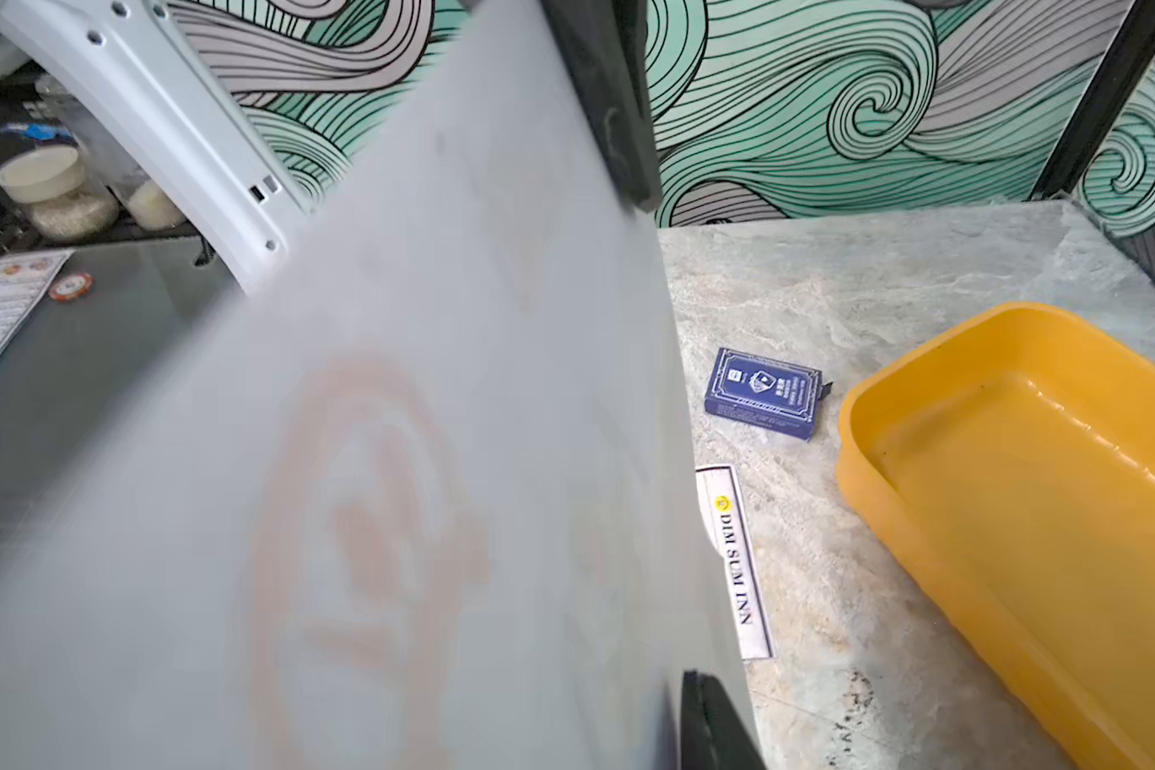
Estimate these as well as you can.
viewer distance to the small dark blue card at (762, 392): 492 millimetres
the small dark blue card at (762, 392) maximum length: 92 millimetres
